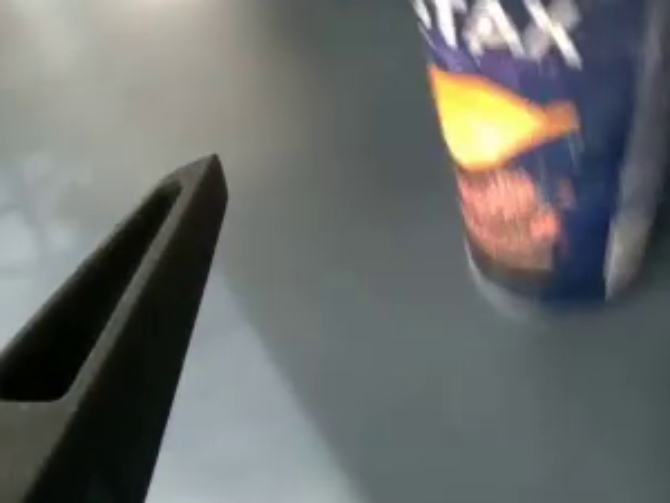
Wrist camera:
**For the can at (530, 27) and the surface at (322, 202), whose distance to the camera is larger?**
surface at (322, 202)

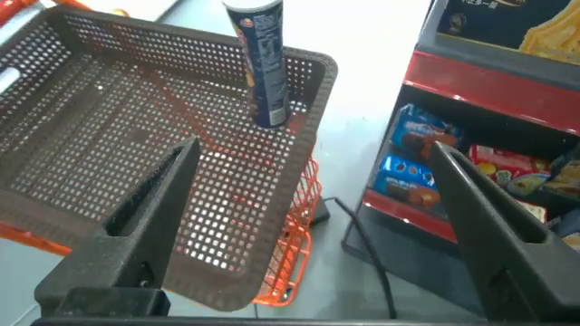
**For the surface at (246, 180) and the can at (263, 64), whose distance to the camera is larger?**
surface at (246, 180)

